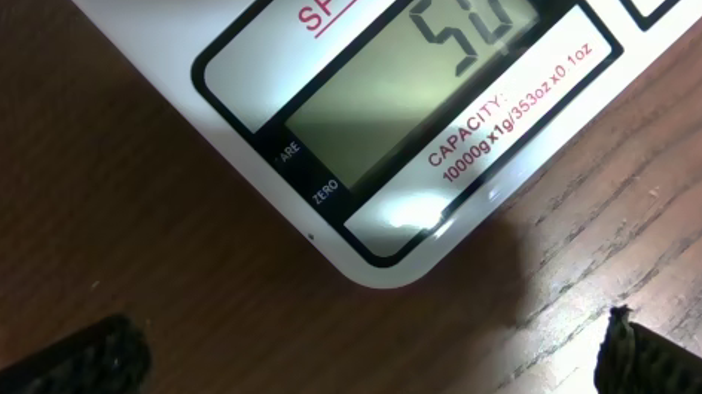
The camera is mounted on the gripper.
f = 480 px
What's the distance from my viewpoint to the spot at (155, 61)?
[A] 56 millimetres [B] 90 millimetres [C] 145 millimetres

[B] 90 millimetres

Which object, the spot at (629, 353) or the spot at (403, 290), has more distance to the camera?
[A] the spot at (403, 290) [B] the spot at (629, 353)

[A] the spot at (403, 290)

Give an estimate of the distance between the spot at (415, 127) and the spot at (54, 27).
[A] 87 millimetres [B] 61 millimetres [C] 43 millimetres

[A] 87 millimetres

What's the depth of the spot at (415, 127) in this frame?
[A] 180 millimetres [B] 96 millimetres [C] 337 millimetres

[B] 96 millimetres

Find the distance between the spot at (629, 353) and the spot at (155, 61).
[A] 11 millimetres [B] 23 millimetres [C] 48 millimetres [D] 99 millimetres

[D] 99 millimetres

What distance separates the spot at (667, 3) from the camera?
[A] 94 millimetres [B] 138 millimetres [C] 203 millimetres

[A] 94 millimetres

